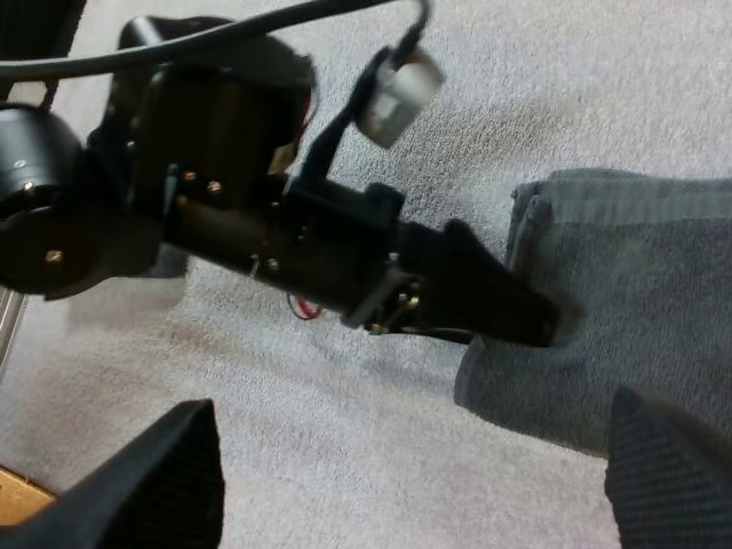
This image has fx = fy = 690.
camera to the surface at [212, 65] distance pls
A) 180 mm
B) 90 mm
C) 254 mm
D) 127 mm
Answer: C
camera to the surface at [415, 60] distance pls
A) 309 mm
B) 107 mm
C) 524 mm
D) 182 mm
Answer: A
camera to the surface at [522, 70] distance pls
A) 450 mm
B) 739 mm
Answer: A
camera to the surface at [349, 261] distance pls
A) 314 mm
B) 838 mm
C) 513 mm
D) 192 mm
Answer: A
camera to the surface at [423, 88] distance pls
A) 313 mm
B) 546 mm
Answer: A
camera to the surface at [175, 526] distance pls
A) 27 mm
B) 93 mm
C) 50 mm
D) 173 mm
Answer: B
